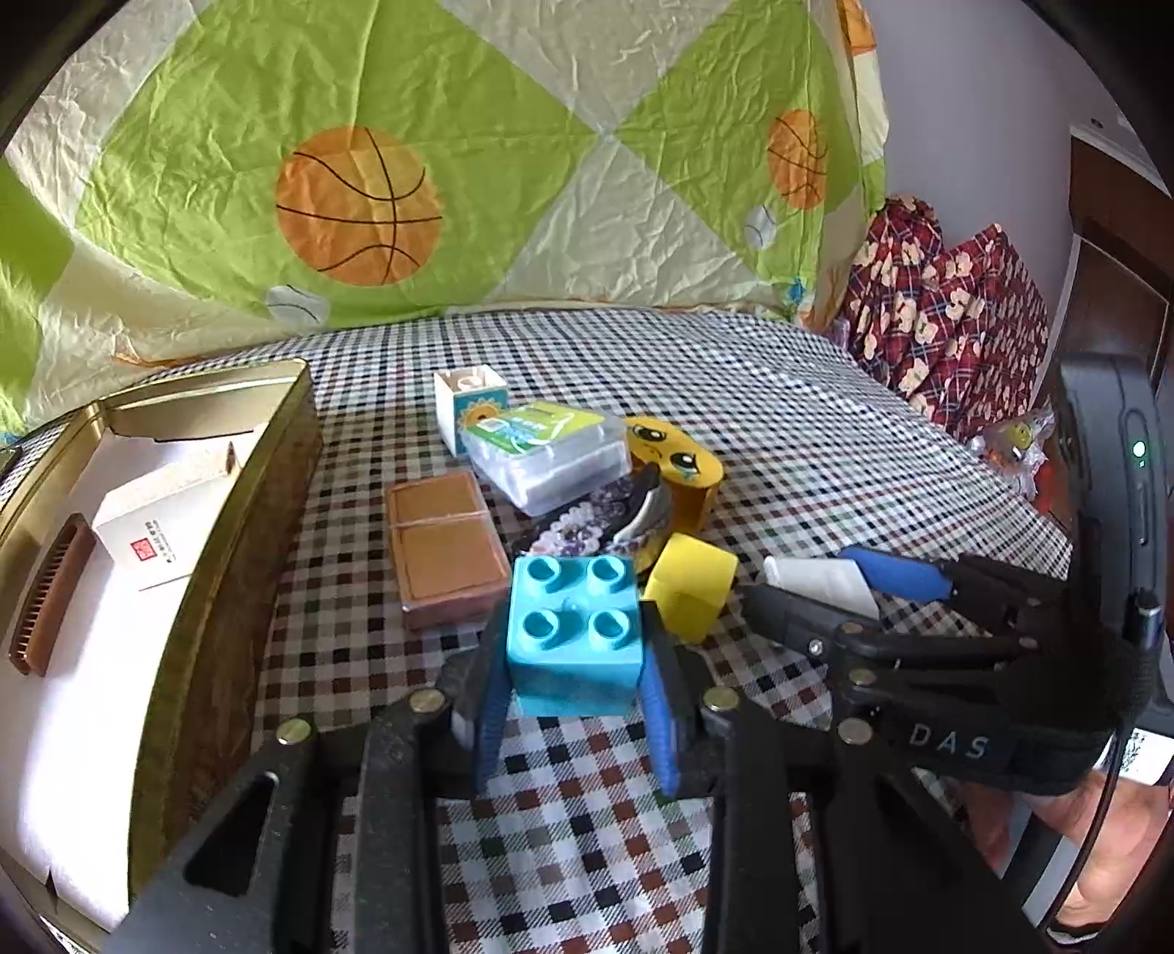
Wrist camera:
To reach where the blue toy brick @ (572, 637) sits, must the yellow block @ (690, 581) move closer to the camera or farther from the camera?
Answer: closer
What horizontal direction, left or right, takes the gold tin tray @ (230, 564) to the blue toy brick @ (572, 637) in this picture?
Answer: right
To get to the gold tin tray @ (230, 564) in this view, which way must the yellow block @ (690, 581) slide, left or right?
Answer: left
